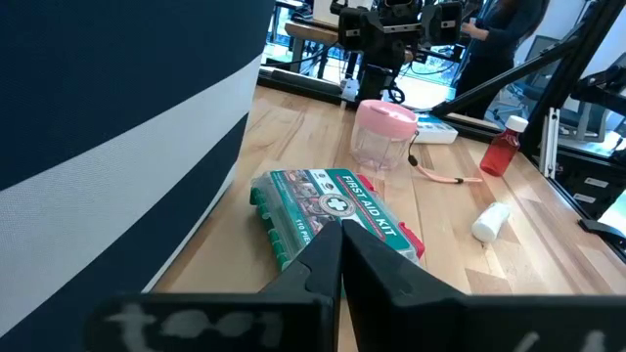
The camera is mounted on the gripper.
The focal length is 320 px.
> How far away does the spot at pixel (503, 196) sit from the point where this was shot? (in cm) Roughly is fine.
Roughly 52 centimeters.
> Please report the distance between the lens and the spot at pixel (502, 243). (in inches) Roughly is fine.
Roughly 16 inches.
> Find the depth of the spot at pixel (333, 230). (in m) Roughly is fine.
Roughly 0.10 meters.
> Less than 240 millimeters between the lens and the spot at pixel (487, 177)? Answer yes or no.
No.
